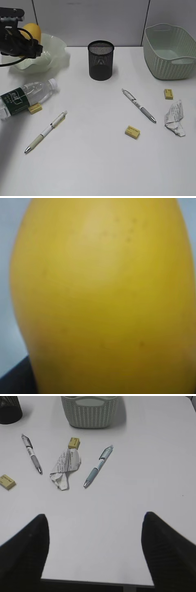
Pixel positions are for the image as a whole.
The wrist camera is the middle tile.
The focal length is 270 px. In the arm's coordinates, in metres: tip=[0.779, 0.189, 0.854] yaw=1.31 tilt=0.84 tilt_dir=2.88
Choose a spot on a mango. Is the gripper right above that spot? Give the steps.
Mango: pixel (105, 305)
Going straight down, the gripper lands at: (116, 374)
Gap right in the picture ≈ -0.004 m
Gap up in the picture ≈ 0.008 m
Picture right, in the arm's axes = (cos(yaw), sin(yaw)) = (cos(1.31), sin(1.31)) = (0.258, 0.966)
Picture up, in the arm's axes = (-sin(yaw), cos(yaw)) = (-0.966, 0.258)
Move = gap right × picture right + gap up × picture up = -0.004 × (0.258, 0.966) + 0.008 × (-0.966, 0.258) = (-0.009, -0.002) m
Target = tip + move = (0.779, 0.189) + (-0.009, -0.002) = (0.770, 0.187) m
Length of the move = √((-0.009)² + (-0.002)²) = 0.009 m
Lined up (within 0.02 m)? 0.009 < 0.02, so yes
